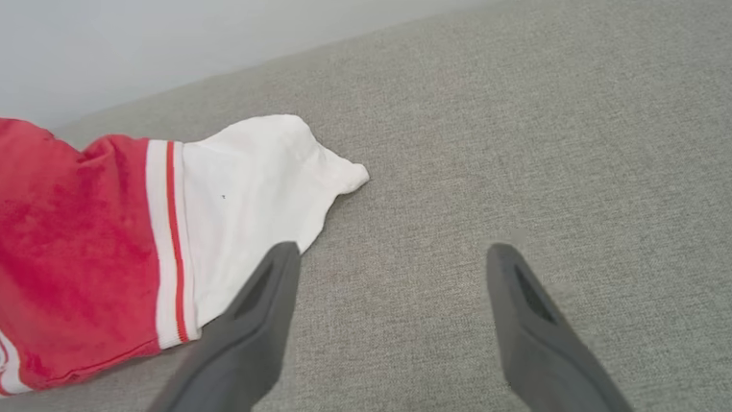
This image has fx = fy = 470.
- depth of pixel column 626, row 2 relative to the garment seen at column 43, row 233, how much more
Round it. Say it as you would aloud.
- Eight centimetres
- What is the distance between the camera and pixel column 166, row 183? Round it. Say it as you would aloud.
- Twenty-five centimetres
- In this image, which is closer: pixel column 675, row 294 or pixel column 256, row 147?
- Pixel column 675, row 294
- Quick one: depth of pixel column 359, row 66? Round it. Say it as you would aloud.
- Thirty-six centimetres
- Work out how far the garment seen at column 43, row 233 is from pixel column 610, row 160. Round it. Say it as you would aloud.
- Twenty-nine centimetres
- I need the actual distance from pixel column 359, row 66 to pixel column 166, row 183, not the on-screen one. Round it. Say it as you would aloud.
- Seventeen centimetres
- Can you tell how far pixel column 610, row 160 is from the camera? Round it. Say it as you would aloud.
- Twenty-four centimetres
